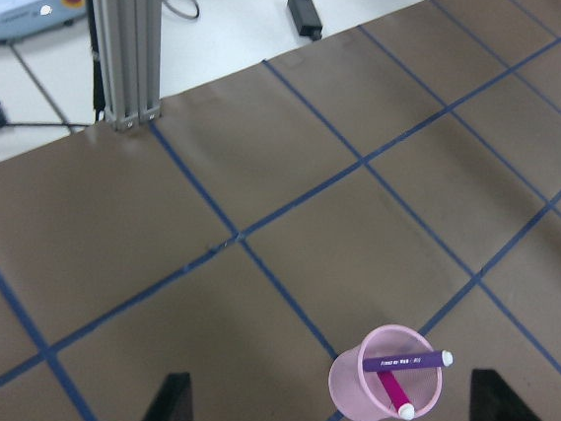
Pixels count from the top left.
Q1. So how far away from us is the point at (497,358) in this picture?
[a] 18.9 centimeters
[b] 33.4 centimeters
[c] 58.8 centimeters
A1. [c]

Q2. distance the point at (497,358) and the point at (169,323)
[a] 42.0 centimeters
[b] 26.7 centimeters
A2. [a]

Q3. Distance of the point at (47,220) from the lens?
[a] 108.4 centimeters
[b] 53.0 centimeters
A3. [b]

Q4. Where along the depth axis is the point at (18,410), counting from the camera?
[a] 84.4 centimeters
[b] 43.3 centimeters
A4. [b]

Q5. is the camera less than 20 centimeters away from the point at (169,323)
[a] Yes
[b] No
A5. [b]

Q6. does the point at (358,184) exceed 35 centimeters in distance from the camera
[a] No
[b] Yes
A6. [b]

